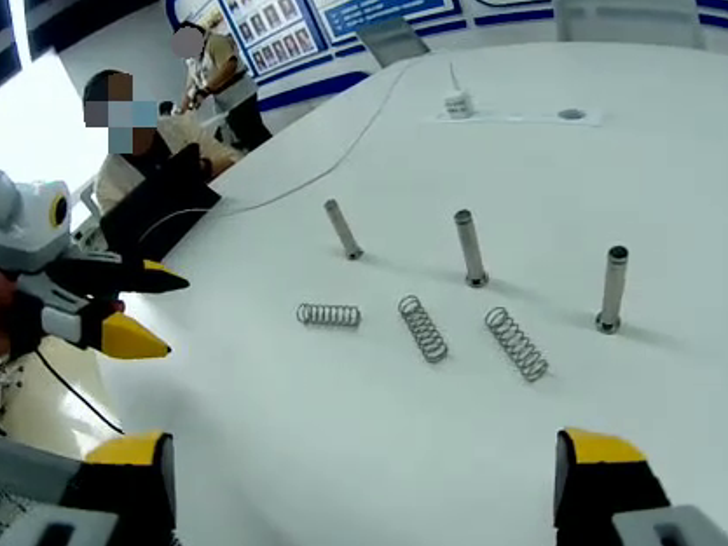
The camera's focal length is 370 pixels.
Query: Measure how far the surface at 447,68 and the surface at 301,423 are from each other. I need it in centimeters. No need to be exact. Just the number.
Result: 87
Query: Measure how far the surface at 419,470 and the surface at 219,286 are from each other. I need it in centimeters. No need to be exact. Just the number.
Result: 31
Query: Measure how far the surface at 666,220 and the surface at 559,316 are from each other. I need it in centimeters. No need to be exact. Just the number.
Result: 14
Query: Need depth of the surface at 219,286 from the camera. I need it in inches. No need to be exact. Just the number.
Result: 16
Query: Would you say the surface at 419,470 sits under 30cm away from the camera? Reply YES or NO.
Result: YES.
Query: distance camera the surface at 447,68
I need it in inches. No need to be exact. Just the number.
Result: 31
